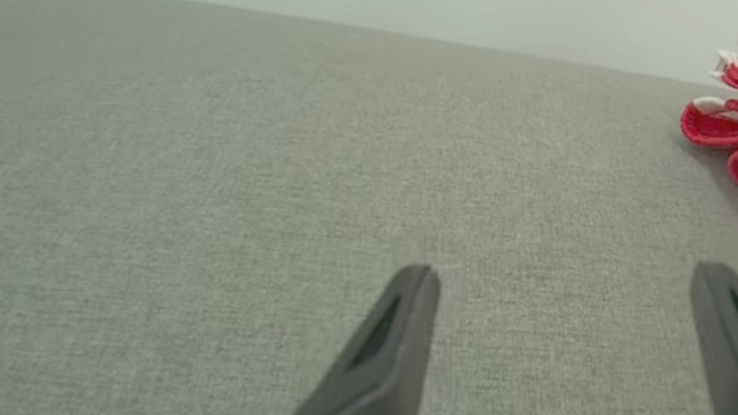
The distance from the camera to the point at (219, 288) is 23.3 cm.
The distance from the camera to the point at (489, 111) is 34.5 cm.
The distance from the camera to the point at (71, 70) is 37.0 cm.
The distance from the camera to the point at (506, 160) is 29.9 cm.
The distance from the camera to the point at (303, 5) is 65.9 cm.
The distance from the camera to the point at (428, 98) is 35.5 cm.
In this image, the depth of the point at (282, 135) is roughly 31.2 cm.
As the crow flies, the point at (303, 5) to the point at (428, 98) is 34.5 cm.
